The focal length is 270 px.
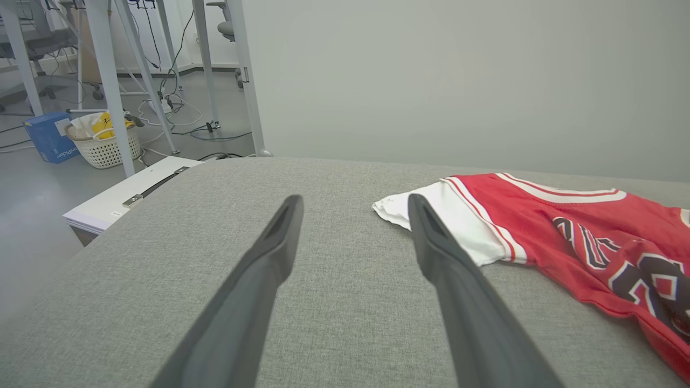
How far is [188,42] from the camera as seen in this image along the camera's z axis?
271.5 centimetres

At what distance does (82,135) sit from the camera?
3.675 feet

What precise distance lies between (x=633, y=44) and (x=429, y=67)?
1.243 ft

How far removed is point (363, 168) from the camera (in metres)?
0.40

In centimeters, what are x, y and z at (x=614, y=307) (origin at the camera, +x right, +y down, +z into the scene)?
(20.8, 9.4, 19.0)

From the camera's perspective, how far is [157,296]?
0.713 feet

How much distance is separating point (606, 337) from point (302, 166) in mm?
374

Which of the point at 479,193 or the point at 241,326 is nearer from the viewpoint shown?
the point at 241,326

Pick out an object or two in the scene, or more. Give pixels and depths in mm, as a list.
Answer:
- white basket (105, 143): 1071 mm
- garment (566, 226): 249 mm

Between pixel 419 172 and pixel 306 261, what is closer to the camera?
pixel 306 261

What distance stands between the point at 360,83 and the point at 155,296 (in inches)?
20.60

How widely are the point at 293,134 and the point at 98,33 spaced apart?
0.66 meters

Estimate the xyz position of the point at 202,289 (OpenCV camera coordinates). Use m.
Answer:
(-0.121, 0.090, 0.222)

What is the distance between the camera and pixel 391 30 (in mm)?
516

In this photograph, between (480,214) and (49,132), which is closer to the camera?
(480,214)

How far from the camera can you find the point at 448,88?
560 millimetres

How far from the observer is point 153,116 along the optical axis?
1.66 meters

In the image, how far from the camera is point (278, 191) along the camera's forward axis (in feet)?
1.13
